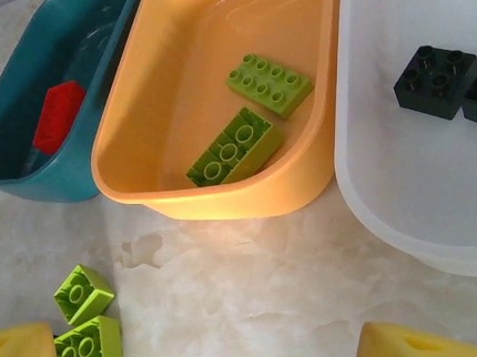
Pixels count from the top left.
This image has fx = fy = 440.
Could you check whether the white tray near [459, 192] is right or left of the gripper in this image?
right
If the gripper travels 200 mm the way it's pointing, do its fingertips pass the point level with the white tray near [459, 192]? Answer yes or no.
yes
